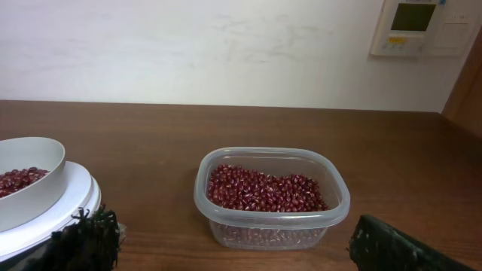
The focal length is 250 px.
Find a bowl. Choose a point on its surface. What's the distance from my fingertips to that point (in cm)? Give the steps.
Where the fingertips would meet: pixel (238, 224), depth ≈ 9.5 cm
Bowl: pixel (246, 229), depth ≈ 24.3 cm
Forward = object depth − fingertip depth = 24.3 − 9.5 = 14.8 cm
Right of the fingertips ≈ 0.8 cm
Down from the fingertips ≈ 6.0 cm
Total distance = √(forward² + right² + down²) = √(14.8² + 0.8² + 6.0²) = 16.0 cm
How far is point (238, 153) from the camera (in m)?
0.315
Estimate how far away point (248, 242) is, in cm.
25.9
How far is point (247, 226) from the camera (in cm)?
22.4
